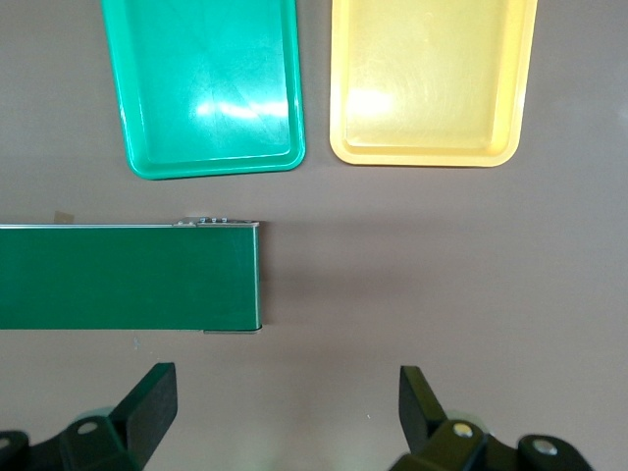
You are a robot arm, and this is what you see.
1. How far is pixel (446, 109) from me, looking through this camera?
0.541 m
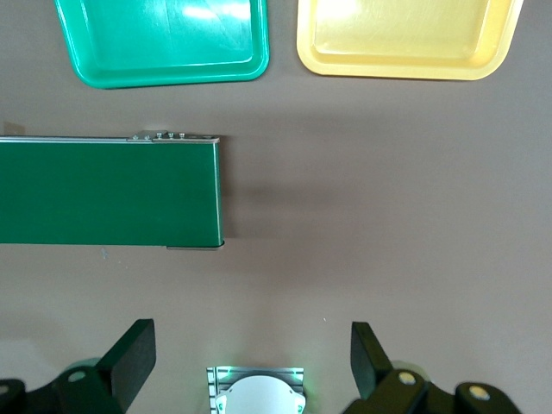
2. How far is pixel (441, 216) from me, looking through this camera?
0.535 m
